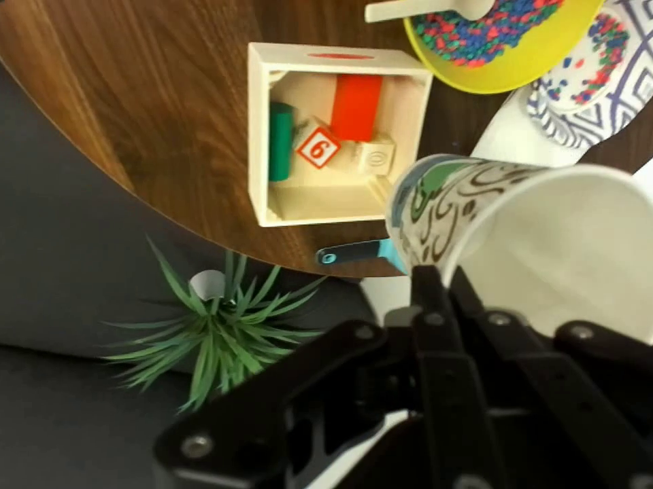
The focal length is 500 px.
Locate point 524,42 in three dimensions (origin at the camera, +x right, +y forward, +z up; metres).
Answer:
(0.166, 0.415, 0.170)

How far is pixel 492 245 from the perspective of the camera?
0.788 ft

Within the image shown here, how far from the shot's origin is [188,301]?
3.471ft

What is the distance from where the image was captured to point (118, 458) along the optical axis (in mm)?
1201

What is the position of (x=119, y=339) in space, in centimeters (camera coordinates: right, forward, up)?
(-54.5, 133.8, -25.2)

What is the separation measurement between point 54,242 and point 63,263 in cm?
5.8

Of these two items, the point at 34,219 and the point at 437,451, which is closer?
the point at 437,451

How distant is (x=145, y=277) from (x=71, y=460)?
1.454ft

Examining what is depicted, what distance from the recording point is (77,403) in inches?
49.39

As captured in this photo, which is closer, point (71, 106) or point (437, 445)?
point (437, 445)

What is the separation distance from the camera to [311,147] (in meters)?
0.419

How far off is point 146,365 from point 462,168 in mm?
1195

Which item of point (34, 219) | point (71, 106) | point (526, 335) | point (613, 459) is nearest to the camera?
point (613, 459)

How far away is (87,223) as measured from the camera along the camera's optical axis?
44.67 inches

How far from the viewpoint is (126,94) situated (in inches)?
15.35

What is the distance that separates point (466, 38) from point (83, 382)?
4.173ft

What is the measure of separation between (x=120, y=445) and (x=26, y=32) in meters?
1.115

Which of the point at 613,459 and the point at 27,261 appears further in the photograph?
the point at 27,261

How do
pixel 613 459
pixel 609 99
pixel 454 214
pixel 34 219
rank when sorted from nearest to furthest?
pixel 613 459 < pixel 454 214 < pixel 609 99 < pixel 34 219

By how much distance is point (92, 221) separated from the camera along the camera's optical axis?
3.725 ft

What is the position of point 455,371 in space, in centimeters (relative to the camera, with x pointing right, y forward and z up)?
(2.5, 9.7, -2.5)

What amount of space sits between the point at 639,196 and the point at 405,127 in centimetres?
27.5

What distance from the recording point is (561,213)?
0.660 ft
